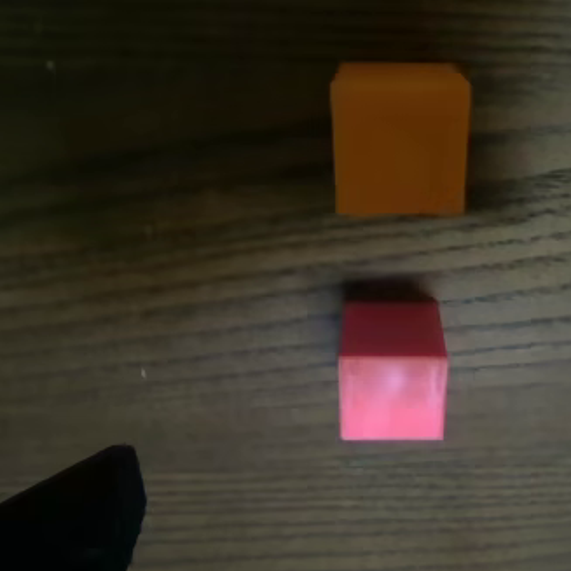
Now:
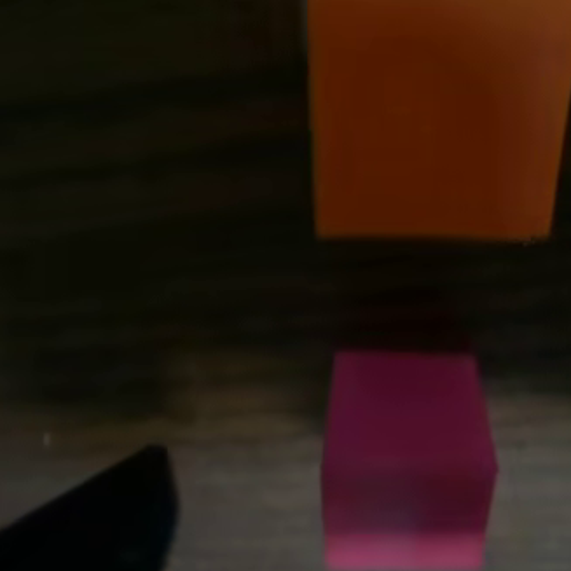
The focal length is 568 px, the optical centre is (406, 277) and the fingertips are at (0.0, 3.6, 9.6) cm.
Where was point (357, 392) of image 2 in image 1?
[360, 321]
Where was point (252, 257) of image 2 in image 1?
[290, 239]
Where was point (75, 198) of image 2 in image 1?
[178, 205]
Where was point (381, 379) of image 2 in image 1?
[376, 316]
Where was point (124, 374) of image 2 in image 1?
[202, 322]
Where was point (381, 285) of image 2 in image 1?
[374, 255]
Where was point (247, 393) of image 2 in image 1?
[285, 334]
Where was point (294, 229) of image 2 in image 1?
[317, 220]
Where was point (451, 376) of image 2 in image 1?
[421, 312]
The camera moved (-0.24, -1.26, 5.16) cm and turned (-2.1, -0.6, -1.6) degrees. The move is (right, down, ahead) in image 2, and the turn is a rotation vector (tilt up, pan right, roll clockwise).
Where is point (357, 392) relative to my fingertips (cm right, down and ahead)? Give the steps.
Match in image 1: (360, 321)
Lens distortion: small
Corrected for the turn = (360, 321) rotated by (2.1, 0.6, 1.6) degrees = (365, 299)
Disparity in y = 299 − 392 = -93 px
Pixels from centre = 299 − 277 = 22 px
Depth = (focal length × move down − pixels from centre × move ahead) / disparity = (568 × (-1.26) − 22 × 5.16) / (-93) = (-715.68 − 113.52) / (-93) = -829.2 / (-93) = 8.9 cm
Right of the camera = (x − centre x) × depth / focal length = (357 − 406) × 8.9 / 568 = -0.8 cm
Down from the camera = (y − centre y) × depth / focal length = (392 − 277) × 8.9 / 568 = 1.8 cm
Offset = (right, down, depth) − fingertips = (-0.8, 1.8, 8.9) − (0.0, 3.6, 9.6) = (-0.8, -1.8, -0.7) cm
Is that point where the fingertips would close? no
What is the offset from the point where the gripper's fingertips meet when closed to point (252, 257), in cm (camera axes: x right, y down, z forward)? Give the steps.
Match in image 1: (290, 239)
Lens distortion: small
Corrected for the turn = (290, 239) rotated by (2.1, 0.6, 1.6) degrees = (297, 215)
Disparity in x = 297 − 252 = 45 px
Pixels from centre = 297 − 406 = -109 px
Depth = (focal length × move right − pixels from centre × move ahead) / disparity = (568 × (-0.24) − (-109) × 5.16) / 45 = (-136.32 − (-562.44)) / 45 = 426.12 / 45 = 9.5 cm
Right of the camera = (x − centre x) × depth / focal length = (252 − 406) × 9.5 / 568 = -2.6 cm
Down from the camera = (y − centre y) × depth / focal length = (257 − 277) × 9.5 / 568 = -0.3 cm
Offset = (right, down, depth) − fingertips = (-2.6, -0.3, 9.5) − (0.0, 3.6, 9.6) = (-2.6, -3.9, -0.1) cm
Is that point where the fingertips would close? no
